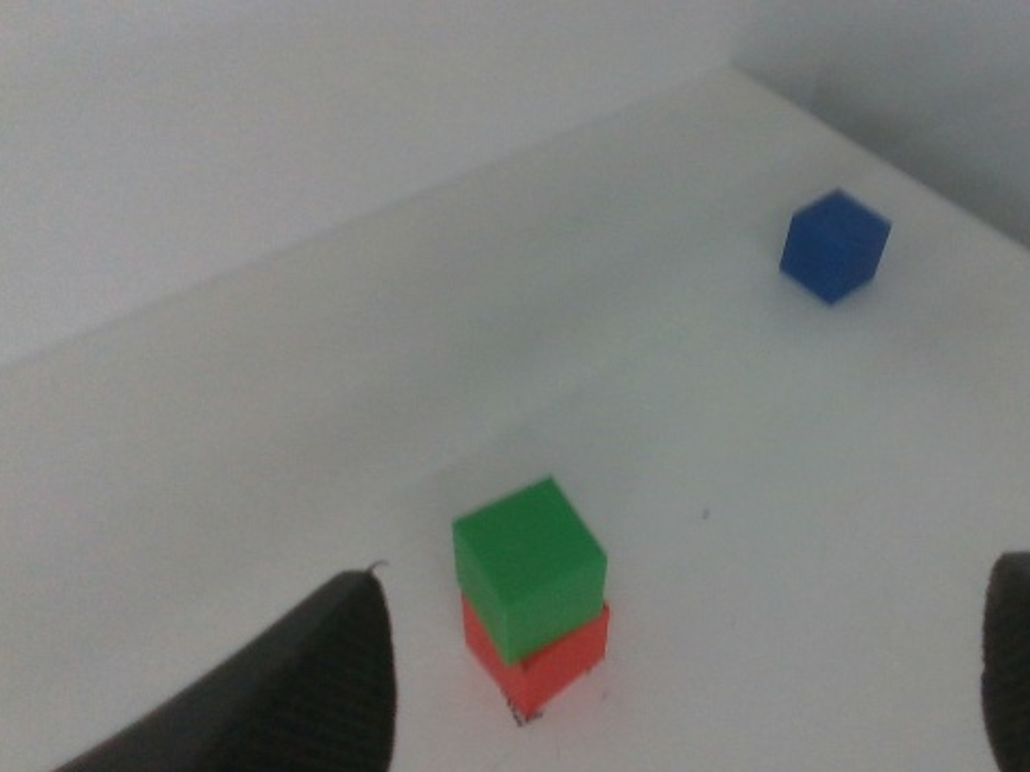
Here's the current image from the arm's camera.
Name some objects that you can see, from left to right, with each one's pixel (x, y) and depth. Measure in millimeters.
green cube: [531, 569]; 421 mm
red cube: [531, 683]; 459 mm
blue cube: [835, 245]; 655 mm

